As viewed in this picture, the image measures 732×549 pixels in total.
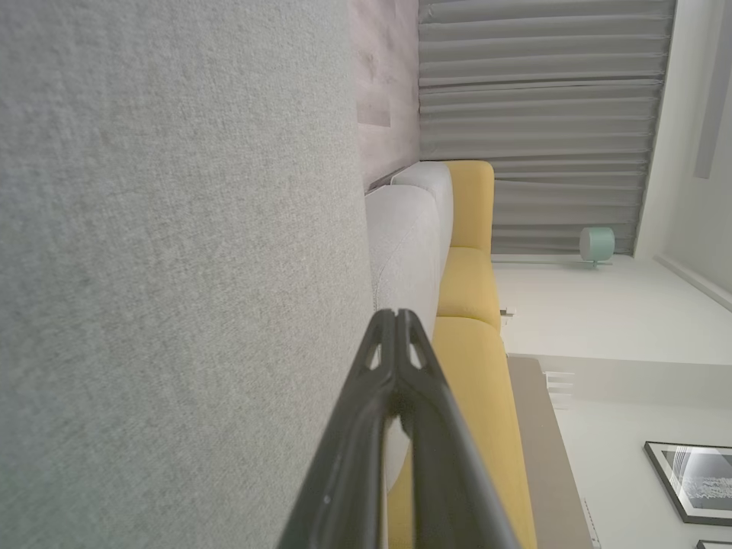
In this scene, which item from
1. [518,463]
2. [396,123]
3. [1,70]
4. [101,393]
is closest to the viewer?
[1,70]

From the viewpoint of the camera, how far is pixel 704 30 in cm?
263.1

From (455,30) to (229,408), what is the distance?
372.9 cm

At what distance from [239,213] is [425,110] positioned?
11.765ft

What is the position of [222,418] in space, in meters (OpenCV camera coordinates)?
(-0.064, 0.064, 0.167)

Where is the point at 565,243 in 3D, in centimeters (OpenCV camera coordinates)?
(191.8, -30.0, 347.2)

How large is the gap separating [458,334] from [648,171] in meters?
2.766

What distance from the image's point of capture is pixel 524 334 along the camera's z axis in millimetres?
2128

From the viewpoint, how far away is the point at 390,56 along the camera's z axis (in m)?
2.193

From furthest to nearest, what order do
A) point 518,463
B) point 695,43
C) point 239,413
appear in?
point 695,43 > point 518,463 > point 239,413

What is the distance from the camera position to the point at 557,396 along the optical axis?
1.872 metres

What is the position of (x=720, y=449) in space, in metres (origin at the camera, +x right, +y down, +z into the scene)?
(1.585, 0.783, 1.473)

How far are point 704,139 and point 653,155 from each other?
1.174 ft

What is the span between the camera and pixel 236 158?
17.8 centimetres

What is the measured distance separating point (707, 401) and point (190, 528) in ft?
8.250

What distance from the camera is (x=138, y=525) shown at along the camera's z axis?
0.425ft

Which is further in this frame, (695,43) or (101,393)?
(695,43)

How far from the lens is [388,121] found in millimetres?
2156

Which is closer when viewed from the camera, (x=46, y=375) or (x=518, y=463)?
(x=46, y=375)

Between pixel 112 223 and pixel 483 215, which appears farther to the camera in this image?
pixel 483 215

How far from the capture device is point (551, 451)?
131.7 cm

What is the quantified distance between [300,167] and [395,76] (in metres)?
2.406

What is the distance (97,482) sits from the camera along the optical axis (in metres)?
0.116
